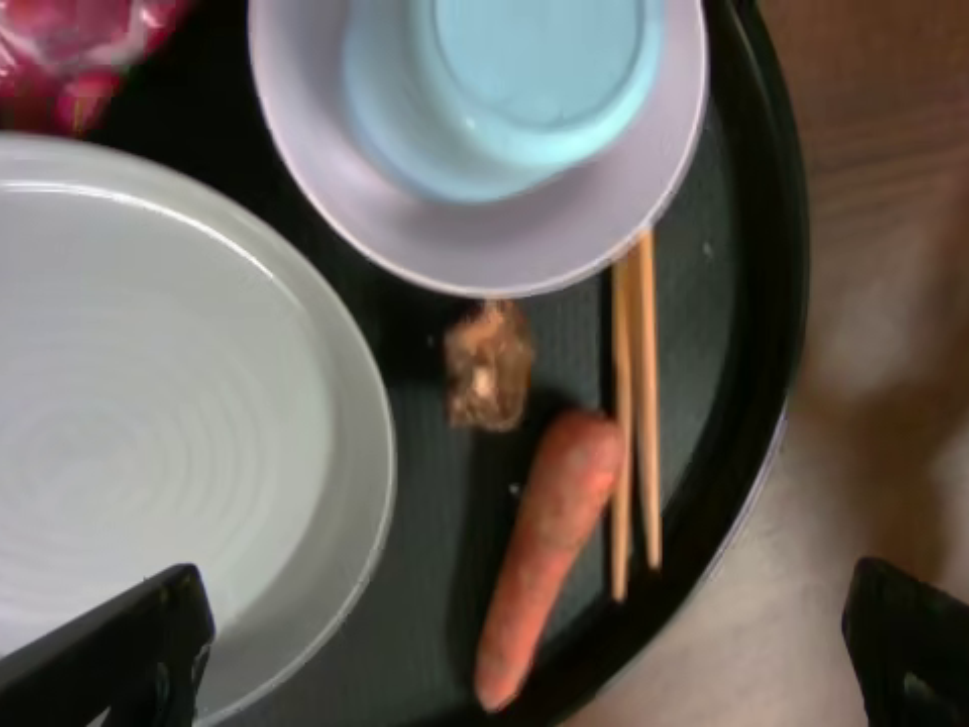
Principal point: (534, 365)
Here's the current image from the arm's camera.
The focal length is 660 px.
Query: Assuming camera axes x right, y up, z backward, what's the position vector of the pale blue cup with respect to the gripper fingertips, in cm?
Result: (-0.6, 8.9, -3.7)
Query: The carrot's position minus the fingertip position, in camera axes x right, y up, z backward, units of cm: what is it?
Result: (1.7, 0.2, -12.9)
